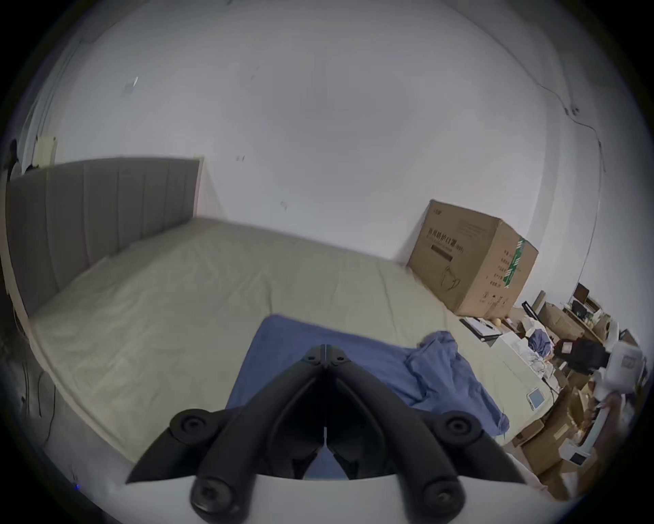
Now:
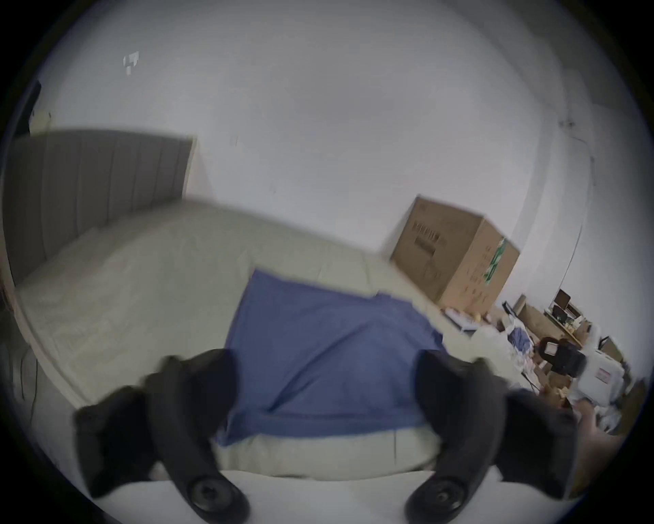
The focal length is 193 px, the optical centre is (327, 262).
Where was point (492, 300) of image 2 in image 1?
[512, 302]
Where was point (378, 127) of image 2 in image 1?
[385, 132]
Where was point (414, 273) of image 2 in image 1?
[431, 280]
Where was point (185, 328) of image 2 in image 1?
[202, 362]
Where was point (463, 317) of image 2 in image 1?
[483, 324]
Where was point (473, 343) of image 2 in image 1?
[495, 352]
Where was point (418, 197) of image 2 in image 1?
[432, 202]
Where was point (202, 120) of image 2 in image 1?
[206, 139]
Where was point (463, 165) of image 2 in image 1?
[474, 164]
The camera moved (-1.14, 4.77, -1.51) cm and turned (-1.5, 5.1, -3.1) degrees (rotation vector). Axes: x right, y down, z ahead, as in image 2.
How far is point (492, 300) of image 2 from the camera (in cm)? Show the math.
Match in image 1: (512, 302)
Lens distortion: too large to triangulate
Estimated depth ≈ 92.9 cm
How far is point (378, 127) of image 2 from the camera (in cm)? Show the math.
Match in image 1: (385, 132)
Lens distortion: too large to triangulate
Estimated depth ≈ 101.1 cm
